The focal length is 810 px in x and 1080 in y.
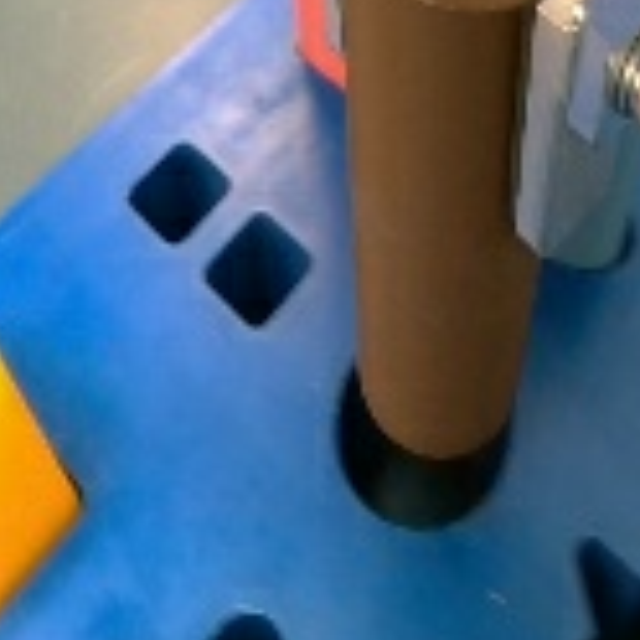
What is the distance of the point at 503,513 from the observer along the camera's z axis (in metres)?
0.18

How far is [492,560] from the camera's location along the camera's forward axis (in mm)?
181

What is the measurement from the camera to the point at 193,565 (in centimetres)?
18.8

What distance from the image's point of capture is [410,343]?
0.16 m

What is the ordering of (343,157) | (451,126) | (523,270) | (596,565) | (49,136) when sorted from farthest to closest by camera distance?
(49,136) → (343,157) → (596,565) → (523,270) → (451,126)

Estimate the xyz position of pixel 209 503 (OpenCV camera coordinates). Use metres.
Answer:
(-0.025, 0.032, 0.195)

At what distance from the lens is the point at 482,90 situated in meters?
0.12

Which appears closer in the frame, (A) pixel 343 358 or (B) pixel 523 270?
(B) pixel 523 270

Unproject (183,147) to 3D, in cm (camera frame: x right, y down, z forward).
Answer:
(-4.0, -3.9, 24.5)

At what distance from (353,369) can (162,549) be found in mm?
56

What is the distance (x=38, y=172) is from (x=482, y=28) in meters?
0.24

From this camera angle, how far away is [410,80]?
119 millimetres

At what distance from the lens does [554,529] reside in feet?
0.60

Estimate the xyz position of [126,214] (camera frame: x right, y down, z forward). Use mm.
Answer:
(-54, -23, 234)

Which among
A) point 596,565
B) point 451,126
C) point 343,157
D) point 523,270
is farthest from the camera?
point 343,157

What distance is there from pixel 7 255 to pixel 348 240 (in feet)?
0.30

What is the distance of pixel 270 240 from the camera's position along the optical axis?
234 millimetres

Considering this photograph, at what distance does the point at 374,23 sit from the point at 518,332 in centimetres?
6.8

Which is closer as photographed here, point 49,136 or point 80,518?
point 80,518

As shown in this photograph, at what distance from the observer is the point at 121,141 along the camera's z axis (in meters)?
0.25

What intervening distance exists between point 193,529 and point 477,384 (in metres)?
0.07

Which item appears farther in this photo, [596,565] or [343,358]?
[343,358]
